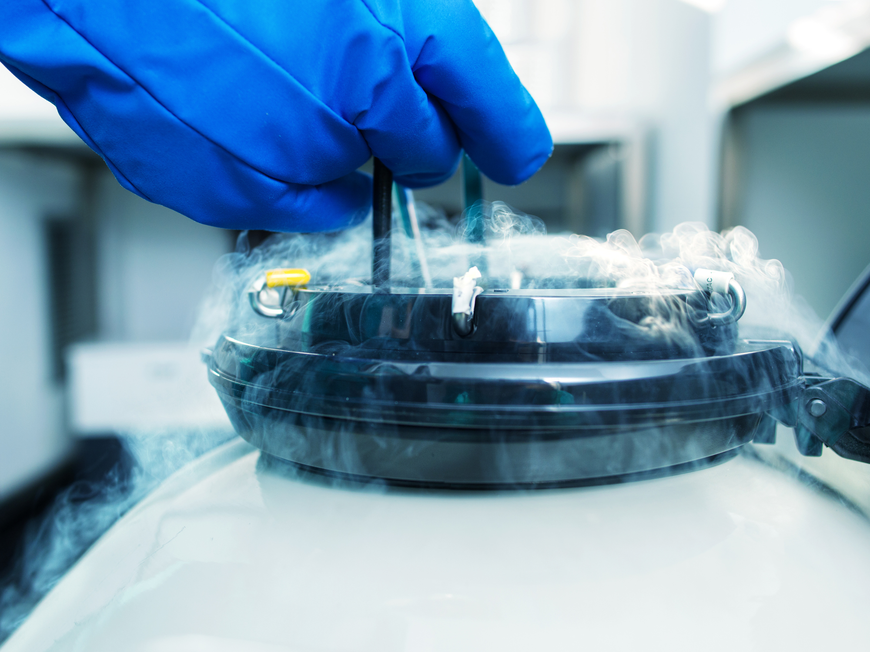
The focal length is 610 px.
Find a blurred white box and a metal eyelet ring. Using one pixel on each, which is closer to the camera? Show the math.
Blurred white box: pixel (140, 389), depth: about 86.0 cm
Metal eyelet ring: pixel (276, 281), depth: about 24.2 cm
Compare the depths: 24.2 < 86.0
Answer: metal eyelet ring
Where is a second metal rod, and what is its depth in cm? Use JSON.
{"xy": [381, 223], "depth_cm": 26.4}
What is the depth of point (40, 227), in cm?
93.4
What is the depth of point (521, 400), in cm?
20.5
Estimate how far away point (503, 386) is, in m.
0.205
